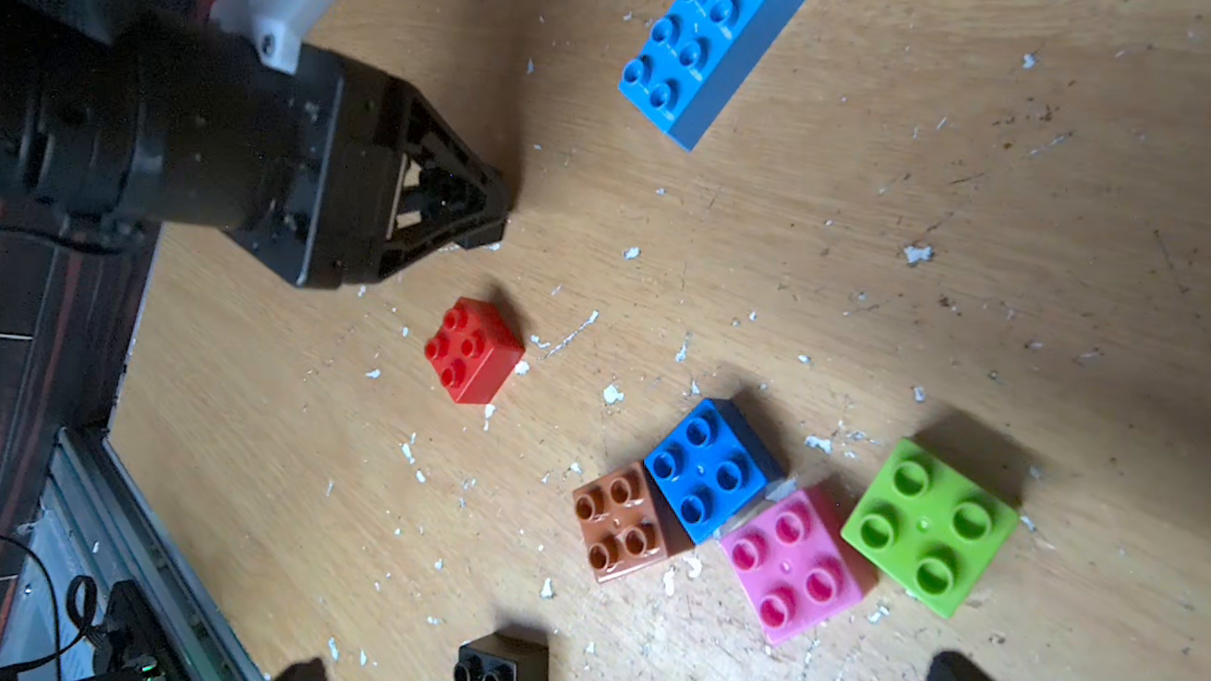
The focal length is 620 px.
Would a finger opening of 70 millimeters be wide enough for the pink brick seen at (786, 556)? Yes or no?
Yes

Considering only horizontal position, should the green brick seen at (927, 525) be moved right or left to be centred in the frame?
Left

